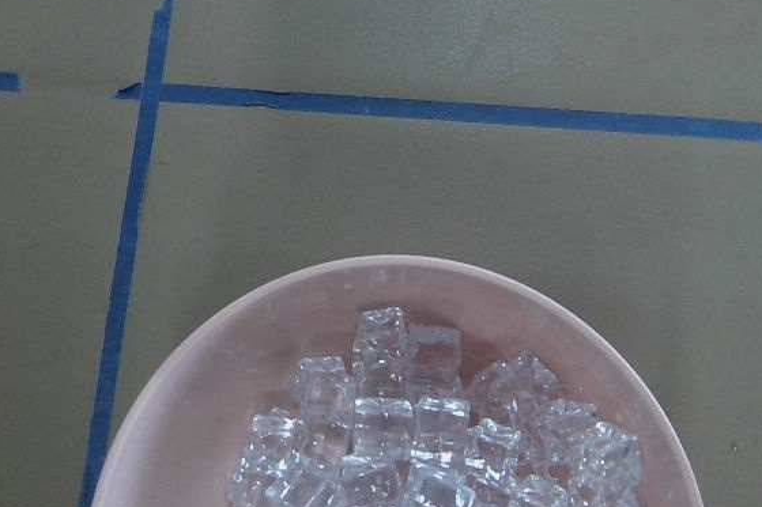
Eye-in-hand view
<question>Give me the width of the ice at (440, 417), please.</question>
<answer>2.1 cm.</answer>
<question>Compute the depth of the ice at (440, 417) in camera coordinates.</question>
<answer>25.7 cm.</answer>
